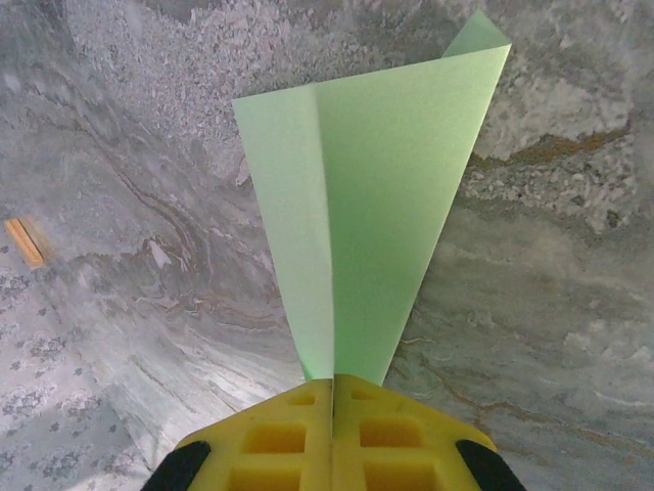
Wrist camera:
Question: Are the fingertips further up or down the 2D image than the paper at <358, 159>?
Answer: down

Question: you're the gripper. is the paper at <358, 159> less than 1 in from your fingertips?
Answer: no

